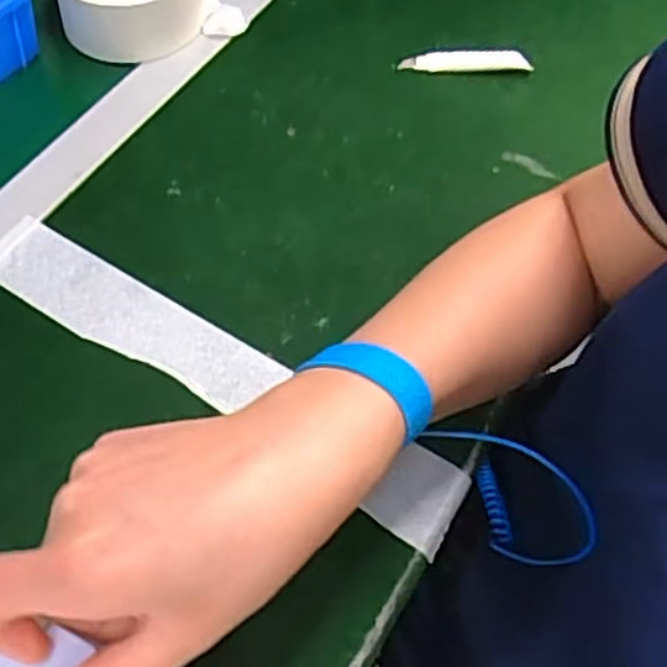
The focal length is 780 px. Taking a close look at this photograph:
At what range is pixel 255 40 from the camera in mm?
588

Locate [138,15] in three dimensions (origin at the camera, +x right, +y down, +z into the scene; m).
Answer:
(-0.140, -0.229, 0.535)

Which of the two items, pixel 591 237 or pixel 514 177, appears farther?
pixel 514 177

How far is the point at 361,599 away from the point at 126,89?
0.378 meters

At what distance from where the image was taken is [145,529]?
0.828ft

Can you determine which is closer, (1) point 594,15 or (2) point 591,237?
(2) point 591,237

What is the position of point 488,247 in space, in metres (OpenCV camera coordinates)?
(0.072, -0.043, 0.402)

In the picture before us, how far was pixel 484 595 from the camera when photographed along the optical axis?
394mm

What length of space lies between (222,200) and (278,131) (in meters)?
0.078

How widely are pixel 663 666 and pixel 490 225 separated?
216 millimetres

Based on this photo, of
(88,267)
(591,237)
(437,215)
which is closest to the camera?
(591,237)

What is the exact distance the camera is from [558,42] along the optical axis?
63.7 centimetres

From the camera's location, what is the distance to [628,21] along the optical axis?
65.4 cm

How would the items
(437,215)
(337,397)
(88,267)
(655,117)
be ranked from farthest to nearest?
(437,215) → (88,267) → (655,117) → (337,397)

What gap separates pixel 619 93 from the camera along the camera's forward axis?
1.184 ft

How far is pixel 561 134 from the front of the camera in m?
0.572

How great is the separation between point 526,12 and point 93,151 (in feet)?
1.198

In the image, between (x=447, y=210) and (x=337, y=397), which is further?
(x=447, y=210)

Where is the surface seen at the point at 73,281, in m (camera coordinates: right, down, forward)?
(-0.161, -0.032, 0.462)

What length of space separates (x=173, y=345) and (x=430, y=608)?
208 mm

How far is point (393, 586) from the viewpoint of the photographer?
401 millimetres

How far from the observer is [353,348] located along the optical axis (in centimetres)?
32.2

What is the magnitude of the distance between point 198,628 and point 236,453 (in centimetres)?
5.8
